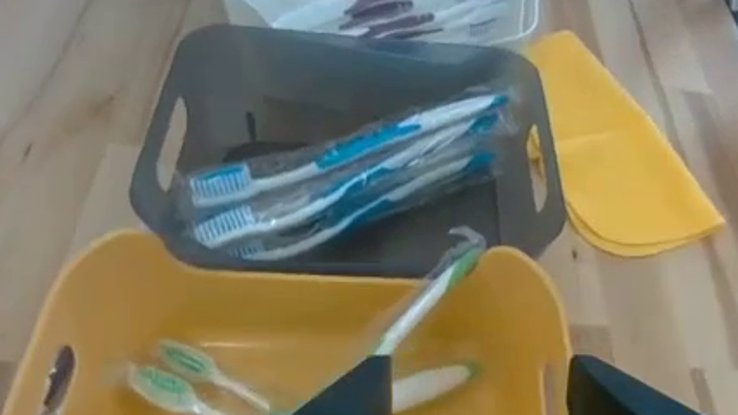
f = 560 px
how far left-right is the orange tray seen at <89, 331> relative to the hand
Report lengths in cm.
left: 15.6
Camera distance of the orange tray seen at <89, 331> in cm? Number only.
23.1
